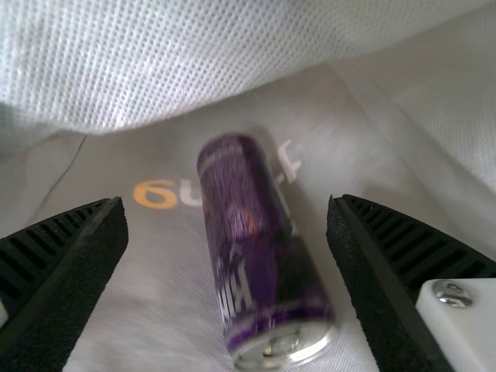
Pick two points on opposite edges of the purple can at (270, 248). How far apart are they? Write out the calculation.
True size ≈ 5.2 cm
Edge pixels: (211, 259), (305, 243)
Size in pixels = √((305 - 211)² + (259 - 243)²) = 95 px
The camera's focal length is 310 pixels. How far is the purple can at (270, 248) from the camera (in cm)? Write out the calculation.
Depth = focal length × true size / size in pixels = 310 × 5.2 / 95 = 17.0 cm
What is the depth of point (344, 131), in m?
0.286
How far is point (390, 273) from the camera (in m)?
0.074
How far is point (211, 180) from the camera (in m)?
0.206
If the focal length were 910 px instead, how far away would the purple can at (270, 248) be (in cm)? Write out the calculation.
Depth = focal length × true size / size in pixels = 910 × 5.2 / 95 = 49.8 cm
